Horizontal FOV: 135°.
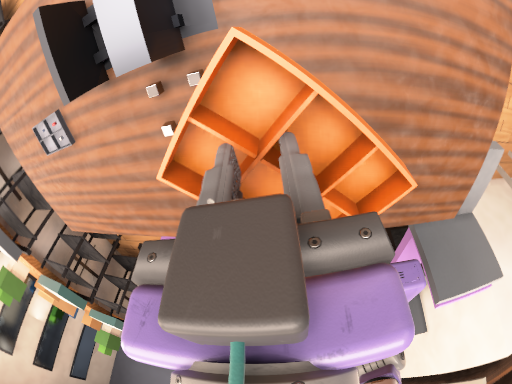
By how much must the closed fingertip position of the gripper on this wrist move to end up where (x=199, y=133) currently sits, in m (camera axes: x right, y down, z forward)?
(-0.048, -0.019, 0.011)

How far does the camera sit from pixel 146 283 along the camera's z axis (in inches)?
2.74

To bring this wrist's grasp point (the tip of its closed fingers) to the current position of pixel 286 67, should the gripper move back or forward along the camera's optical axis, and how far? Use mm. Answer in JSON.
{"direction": "back", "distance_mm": 51}

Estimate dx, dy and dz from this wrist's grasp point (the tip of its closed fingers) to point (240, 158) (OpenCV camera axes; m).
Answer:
(-0.015, 0.000, 0.025)

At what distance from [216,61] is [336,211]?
0.587 feet

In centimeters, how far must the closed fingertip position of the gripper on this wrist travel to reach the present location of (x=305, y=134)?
4.0

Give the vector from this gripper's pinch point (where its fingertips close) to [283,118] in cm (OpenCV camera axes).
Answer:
(1.6, -2.2, -1.6)

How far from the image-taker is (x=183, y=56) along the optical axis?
289 millimetres

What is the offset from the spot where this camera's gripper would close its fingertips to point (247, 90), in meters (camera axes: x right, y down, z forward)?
(-0.008, -0.043, -0.015)

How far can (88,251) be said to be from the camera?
1.550 meters

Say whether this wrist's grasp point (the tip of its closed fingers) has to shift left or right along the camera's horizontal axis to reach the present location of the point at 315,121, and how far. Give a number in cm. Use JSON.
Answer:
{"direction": "right", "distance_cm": 4.2}

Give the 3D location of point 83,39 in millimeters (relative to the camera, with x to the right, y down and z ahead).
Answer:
(-297, -263, 224)

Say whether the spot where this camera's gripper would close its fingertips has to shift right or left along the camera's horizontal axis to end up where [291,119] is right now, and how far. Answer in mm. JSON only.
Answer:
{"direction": "right", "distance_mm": 20}

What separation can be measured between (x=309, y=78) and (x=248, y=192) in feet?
0.407

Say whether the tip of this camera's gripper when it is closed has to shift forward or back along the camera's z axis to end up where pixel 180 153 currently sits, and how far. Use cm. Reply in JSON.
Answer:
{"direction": "forward", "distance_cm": 2.6}

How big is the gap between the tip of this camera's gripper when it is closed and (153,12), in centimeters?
23.8

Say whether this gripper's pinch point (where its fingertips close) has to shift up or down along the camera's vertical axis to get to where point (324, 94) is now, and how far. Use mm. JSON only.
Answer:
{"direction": "up", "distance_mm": 29}

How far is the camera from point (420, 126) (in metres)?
0.323

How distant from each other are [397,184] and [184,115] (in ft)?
0.595

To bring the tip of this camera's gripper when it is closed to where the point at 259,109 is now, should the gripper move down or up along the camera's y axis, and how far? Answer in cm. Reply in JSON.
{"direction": "up", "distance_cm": 3.2}
